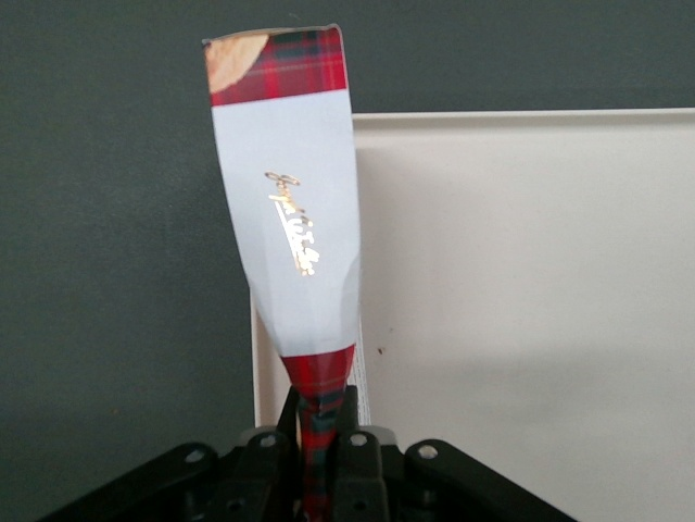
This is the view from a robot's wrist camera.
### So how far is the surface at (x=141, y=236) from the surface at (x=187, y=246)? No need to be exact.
about 3 centimeters

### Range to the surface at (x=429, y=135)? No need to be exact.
about 25 centimeters

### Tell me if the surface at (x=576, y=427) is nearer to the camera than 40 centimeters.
yes

